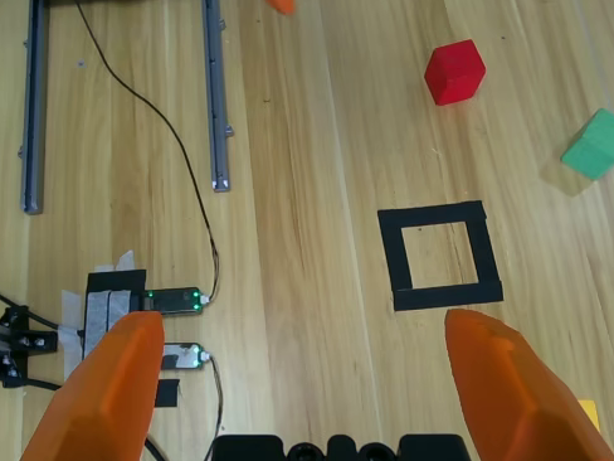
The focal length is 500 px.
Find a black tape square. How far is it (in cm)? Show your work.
Position in the image: (409, 299)
Opposite edges: (387, 261), (490, 250)
Span in the image = sqrt((490 - 387)^2 + (261 - 250)^2) = 104 px
True span ≈ 10.0 cm
Distance from the camera = focal length * true span / span in the image = 500 * 10.0 / 104 = 48.1 cm
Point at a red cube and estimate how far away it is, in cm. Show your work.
Position in the image: (454, 74)
Opposite edges: (425, 80), (484, 65)
Span in the image = sqrt((484 - 425)^2 + (80 - 65)^2) = 61 px
True span ≈ 5.8 cm
Distance from the camera = focal length * true span / span in the image = 500 * 5.8 / 61 = 47.5 cm
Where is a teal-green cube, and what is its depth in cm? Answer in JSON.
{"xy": [605, 139], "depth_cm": 45.1}
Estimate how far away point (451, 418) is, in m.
0.429
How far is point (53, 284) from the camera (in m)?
0.470
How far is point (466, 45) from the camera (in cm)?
48.1
